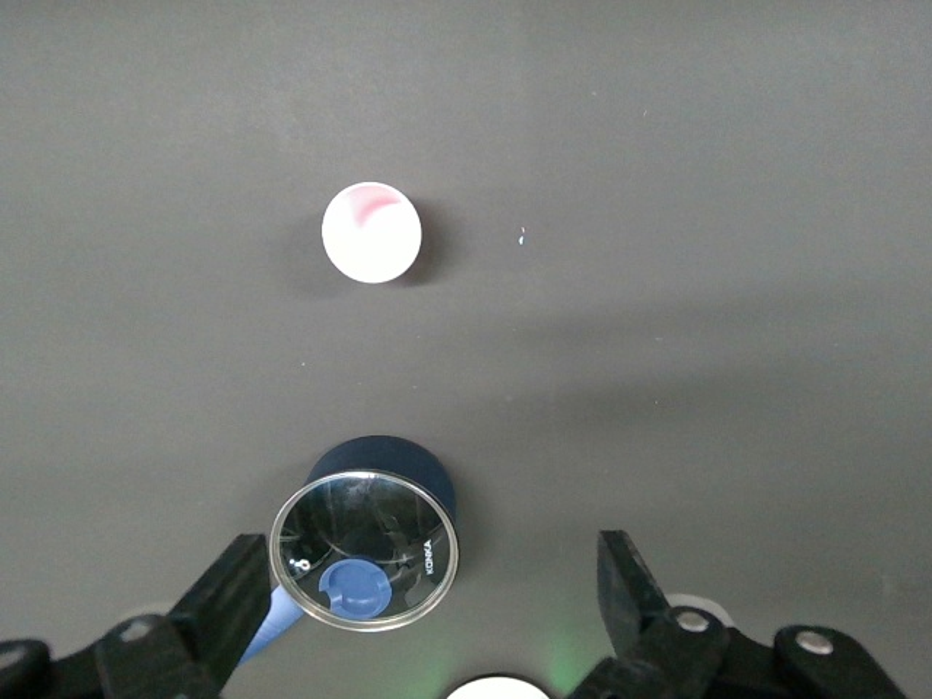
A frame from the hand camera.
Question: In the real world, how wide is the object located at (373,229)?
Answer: About 7.6 cm

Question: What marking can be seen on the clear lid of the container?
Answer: The brand name KONKA is printed on it in white letters.

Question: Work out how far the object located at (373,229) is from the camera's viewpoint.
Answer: About 45.7 cm

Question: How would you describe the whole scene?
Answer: A plain grey surface is seen from above, with a round white object towards the top and a dark blue, clear-lidded mug with a lighter blue handle below it. Black gripper fingers reach in from the two bottom corners, and part of a bright white round shape shows at the bottom edge.

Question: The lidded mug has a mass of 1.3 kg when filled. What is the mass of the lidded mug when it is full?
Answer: 1.3 kg

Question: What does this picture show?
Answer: A robot gripper's view of a grey surface holding a dark blue mug with a clear lid and a round white object with a pinkish patch.

